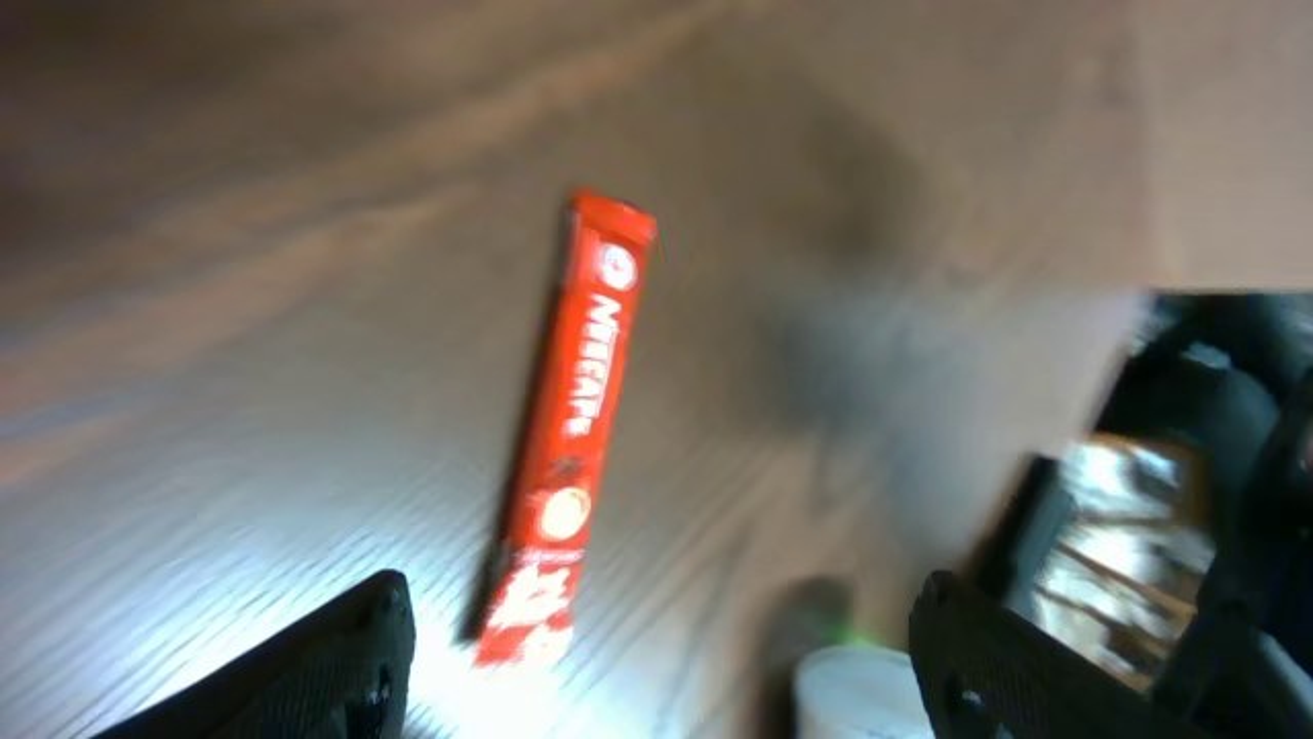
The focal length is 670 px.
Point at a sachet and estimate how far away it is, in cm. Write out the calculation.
Position in the image: (565, 430)
Edges: (520, 660), (617, 200)
Size in pixels = √((617 - 520)² + (660 - 200)²) = 470 px
Physical size ≈ 16.0 cm
Depth = focal length · physical size / size in pixels = 670 · 16.0 / 470 = 22.8 cm
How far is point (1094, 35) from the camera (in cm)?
52.2
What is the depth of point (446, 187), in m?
0.20
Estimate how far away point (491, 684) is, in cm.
22.1
